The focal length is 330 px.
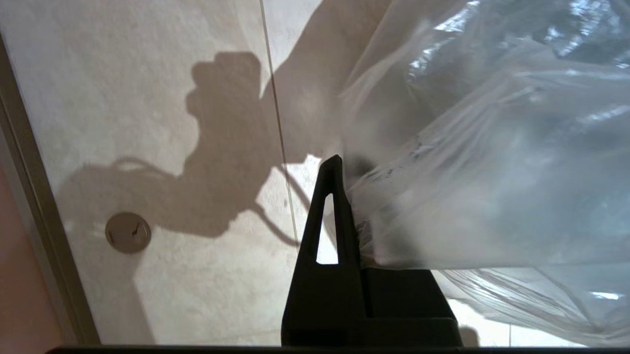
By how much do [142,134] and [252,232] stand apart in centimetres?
19.1

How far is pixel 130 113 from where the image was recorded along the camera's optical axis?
1.351 feet

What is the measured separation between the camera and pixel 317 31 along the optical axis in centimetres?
41.0

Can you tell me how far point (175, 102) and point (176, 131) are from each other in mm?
38

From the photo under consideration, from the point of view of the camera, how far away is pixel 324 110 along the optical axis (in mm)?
427

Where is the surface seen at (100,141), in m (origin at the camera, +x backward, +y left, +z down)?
(-0.415, 0.278, -0.046)

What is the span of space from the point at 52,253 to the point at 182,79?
277mm

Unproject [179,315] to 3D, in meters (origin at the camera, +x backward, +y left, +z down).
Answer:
(-0.468, 0.199, 0.203)

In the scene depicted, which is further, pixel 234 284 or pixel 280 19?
pixel 234 284

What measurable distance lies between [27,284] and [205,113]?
28.7 cm

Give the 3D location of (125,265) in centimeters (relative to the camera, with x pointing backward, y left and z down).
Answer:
(-44.8, 26.5, 12.3)

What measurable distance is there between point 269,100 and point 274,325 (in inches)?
12.80

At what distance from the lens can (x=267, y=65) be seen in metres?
0.413

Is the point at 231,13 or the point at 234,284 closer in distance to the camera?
the point at 231,13

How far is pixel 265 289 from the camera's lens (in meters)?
0.469

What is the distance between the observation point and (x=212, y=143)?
0.426 meters

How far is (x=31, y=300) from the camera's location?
14.84 inches

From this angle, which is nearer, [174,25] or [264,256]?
[174,25]

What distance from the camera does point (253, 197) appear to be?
442 millimetres

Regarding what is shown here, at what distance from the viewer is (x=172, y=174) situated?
429 millimetres

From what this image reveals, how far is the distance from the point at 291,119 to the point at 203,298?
285 millimetres
